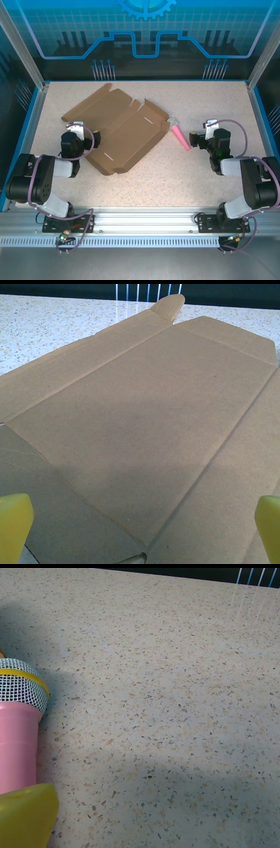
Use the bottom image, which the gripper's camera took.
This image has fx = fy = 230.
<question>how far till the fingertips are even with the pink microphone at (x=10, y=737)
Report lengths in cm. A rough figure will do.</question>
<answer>About 6 cm.</answer>
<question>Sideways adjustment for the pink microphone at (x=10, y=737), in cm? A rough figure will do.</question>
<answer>Roughly 10 cm to the left for the pink microphone at (x=10, y=737).</answer>
